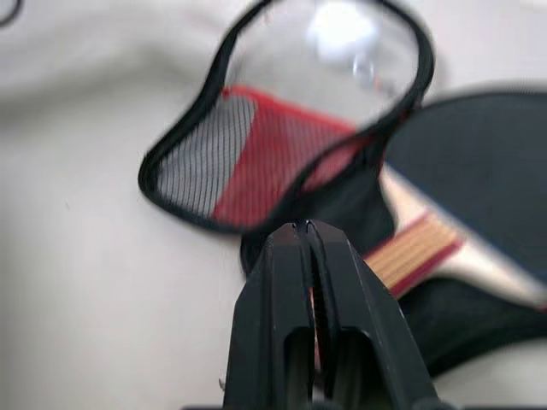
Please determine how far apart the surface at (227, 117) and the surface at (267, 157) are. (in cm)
about 5.0 cm
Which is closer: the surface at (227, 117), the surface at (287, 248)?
the surface at (287, 248)
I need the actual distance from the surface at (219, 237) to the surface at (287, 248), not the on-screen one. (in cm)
about 13.0 cm
